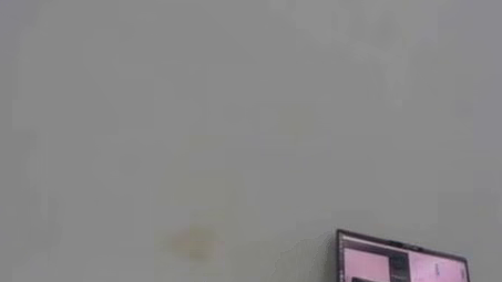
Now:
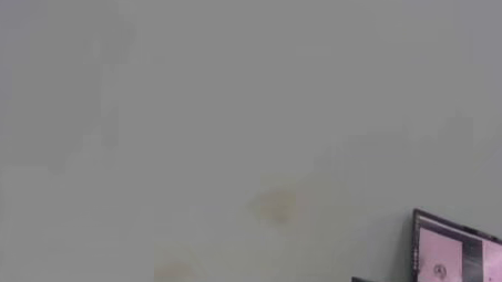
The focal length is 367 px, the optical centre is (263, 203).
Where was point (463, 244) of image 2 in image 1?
[390, 259]
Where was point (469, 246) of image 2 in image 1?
[395, 260]
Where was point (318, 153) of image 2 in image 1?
[232, 183]
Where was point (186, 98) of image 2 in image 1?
[83, 141]
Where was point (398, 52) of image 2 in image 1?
[305, 75]
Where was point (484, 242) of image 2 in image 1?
[410, 254]
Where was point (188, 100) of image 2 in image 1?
[86, 142]
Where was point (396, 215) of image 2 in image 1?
[317, 238]
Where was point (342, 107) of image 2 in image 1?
[254, 135]
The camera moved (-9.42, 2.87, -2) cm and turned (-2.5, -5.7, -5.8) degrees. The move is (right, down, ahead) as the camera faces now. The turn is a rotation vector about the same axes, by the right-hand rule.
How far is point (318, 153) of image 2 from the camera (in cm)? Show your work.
Same point in image 1: (232, 183)
Lens distortion: small
With the camera's turn undone = (232, 183) rotated by (2.5, 5.7, 5.8) degrees = (271, 166)
Shift in x = 271 − 318 = -47 px
Pixels from centre = 271 − 263 = 8 px
Depth = (focal length × move right − pixels from centre × move ahead) / shift = (367 × (-9.42) − 8 × (-2)) / (-47) = (-3457.14 − (-16)) / (-47) = -3441.14 / (-47) = 73.2 cm
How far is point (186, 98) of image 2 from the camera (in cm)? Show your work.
Same point in image 1: (83, 141)
Lens distortion: small
With the camera's turn undone = (83, 141) rotated by (2.5, 5.7, 5.8) degrees = (132, 112)
Shift in x = 132 − 186 = -54 px
Pixels from centre = 132 − 263 = -131 px
Depth = (focal length × move right − pixels from centre × move ahead) / shift = (367 × (-9.42) − (-131) × (-2)) / (-54) = (-3457.14 − 262) / (-54) = -3719.14 / (-54) = 68.9 cm
